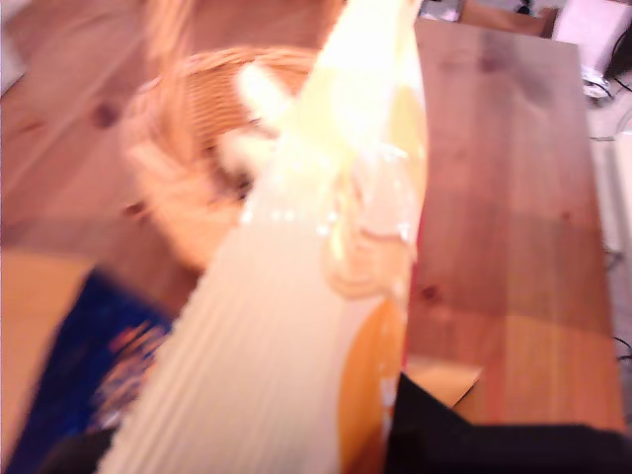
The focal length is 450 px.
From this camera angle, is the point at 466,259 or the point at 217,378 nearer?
the point at 217,378

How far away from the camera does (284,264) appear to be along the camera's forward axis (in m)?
0.06

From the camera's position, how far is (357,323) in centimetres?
6.5

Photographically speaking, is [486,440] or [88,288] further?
[88,288]

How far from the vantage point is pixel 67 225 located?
0.40 metres

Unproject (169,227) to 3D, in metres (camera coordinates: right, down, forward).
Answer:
(-0.105, -0.010, 0.307)

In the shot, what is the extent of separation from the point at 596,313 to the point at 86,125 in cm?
52.2

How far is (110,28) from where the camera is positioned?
0.58 metres

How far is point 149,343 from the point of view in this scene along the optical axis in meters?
0.26

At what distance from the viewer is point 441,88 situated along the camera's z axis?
53.2 cm

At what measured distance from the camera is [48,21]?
1.908 ft

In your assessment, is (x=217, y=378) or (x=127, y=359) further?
(x=127, y=359)

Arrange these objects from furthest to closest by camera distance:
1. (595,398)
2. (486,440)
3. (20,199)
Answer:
(20,199)
(595,398)
(486,440)

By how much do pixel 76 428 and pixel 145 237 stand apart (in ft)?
0.67

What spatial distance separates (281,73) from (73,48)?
0.34m

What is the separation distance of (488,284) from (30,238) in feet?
1.32

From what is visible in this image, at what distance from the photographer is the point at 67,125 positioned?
47.5 centimetres

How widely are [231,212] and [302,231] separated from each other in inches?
8.24

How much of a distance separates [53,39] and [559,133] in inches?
24.31

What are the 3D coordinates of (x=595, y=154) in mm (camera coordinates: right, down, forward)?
(292, -94, 480)

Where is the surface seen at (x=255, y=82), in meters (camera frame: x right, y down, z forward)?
(-0.052, -0.124, 0.346)

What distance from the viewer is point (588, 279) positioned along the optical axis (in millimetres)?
391

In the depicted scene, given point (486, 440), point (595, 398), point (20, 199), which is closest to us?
point (486, 440)
